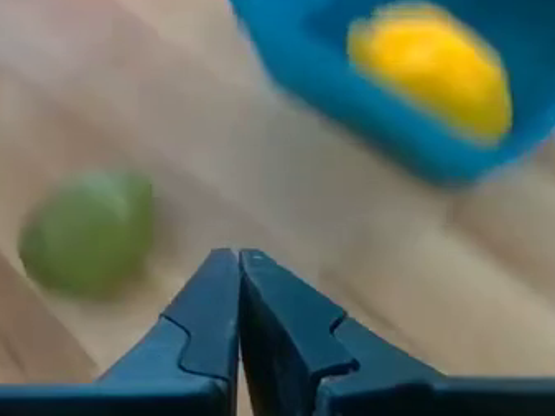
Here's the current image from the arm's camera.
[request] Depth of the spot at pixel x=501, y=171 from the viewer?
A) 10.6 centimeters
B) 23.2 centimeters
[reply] B
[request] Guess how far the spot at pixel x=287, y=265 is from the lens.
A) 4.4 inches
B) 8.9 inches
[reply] B
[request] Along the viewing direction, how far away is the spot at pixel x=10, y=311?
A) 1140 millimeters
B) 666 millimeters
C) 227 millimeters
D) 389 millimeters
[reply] C
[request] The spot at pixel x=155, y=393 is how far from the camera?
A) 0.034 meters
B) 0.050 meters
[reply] A
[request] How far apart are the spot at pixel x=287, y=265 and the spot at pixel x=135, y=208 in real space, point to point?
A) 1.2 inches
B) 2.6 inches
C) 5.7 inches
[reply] B
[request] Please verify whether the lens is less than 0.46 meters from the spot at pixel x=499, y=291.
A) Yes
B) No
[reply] A
